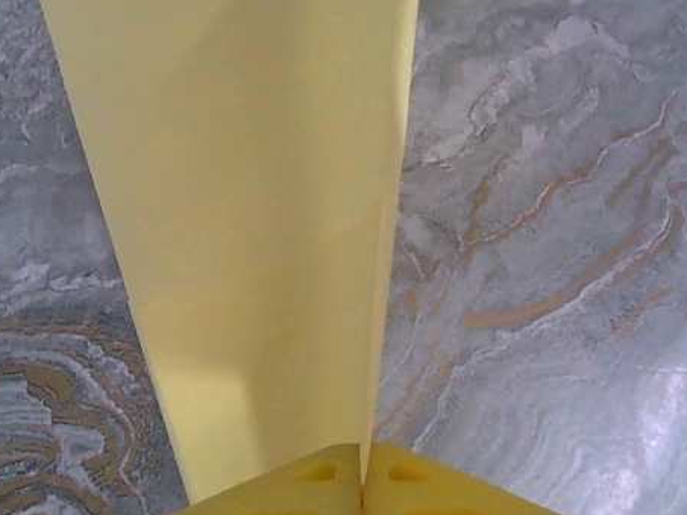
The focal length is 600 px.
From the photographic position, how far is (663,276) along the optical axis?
0.119 meters

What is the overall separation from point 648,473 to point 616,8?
0.329 feet

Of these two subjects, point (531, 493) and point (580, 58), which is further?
point (580, 58)

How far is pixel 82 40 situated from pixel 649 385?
13.0cm

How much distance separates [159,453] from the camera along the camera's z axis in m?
0.102

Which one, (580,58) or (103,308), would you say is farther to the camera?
(580,58)

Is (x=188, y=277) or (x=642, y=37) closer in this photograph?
(x=188, y=277)

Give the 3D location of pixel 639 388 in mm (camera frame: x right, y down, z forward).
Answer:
(57, 25, 113)

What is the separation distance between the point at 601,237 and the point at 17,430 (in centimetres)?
11.4

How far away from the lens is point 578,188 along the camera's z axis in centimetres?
12.2

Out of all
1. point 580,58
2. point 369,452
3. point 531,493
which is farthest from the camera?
point 580,58

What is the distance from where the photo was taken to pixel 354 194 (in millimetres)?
115

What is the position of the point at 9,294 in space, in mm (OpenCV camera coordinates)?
(-60, 7, 106)

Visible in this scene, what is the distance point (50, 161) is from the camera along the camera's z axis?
11.3 centimetres

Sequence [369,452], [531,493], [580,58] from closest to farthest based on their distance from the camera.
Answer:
[369,452] < [531,493] < [580,58]

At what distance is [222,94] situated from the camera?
4.56 inches

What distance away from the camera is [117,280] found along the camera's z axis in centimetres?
10.8

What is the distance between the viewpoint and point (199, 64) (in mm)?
117

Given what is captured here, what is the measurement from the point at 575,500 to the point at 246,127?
92 mm

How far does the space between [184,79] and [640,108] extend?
0.097 meters

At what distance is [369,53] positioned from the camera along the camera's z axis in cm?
12.3

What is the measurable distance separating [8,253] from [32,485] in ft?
0.134

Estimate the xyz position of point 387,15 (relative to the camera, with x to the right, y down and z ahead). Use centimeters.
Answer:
(0.9, -5.2, 12.6)
